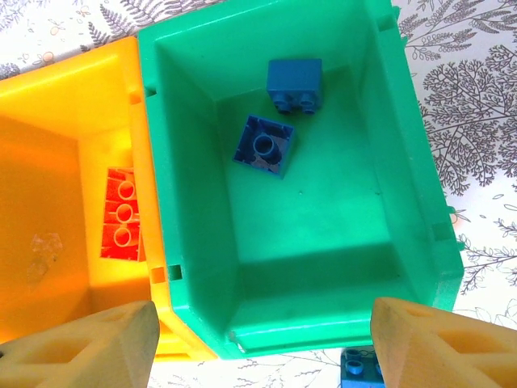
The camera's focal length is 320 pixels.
**Question:** Estimate how far the red brick at (122, 214) sits to the left or right of the gripper tips. I need it in centimeters. Return JSON. Use signs: + is right.
**Answer:** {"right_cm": -9.5}

**Question:** Along the tool's pointing axis, how far past the tip is the red brick at (122, 214) in centimeters? Return JSON.
**Answer:** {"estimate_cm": 11.9}

